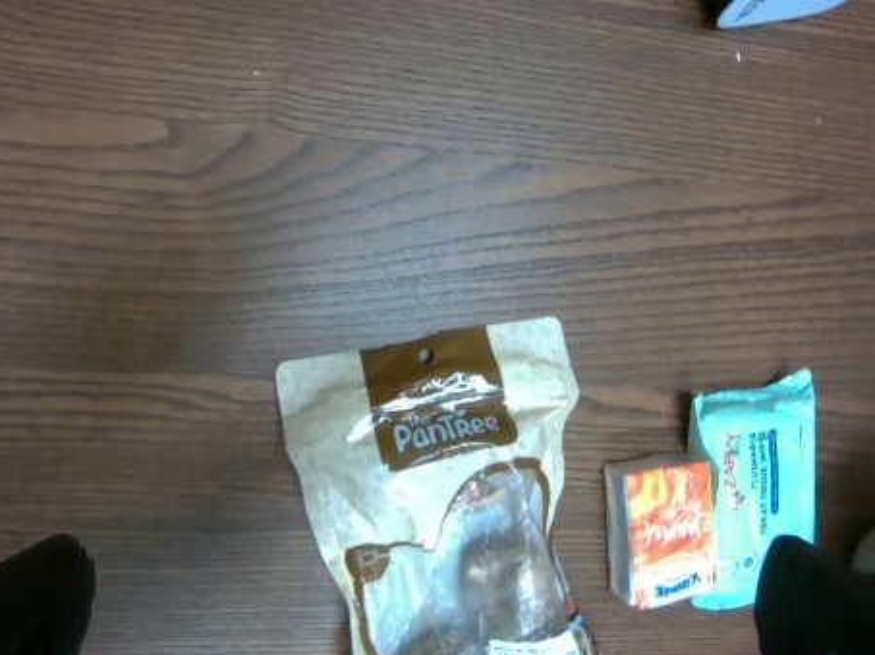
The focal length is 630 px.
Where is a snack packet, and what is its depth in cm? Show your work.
Location: (422, 418)
Endpoints: (316, 536), (556, 508)
Size in pixels = √((556 - 316)² + (536 - 508)²) = 242 px
Real size ≈ 12.8 cm
Distance = focal length × real size / size in pixels = 630 × 12.8 / 242 = 33.3 cm
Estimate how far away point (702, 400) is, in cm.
35.0
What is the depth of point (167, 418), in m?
0.307
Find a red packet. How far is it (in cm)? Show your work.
Location: (657, 489)
Endpoints: (657, 458), (665, 603)
Size in pixels = √((665 - 657)² + (603 - 458)²) = 145 px
Real size ≈ 7.8 cm
Distance = focal length × real size / size in pixels = 630 × 7.8 / 145 = 33.9 cm
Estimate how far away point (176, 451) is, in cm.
30.9
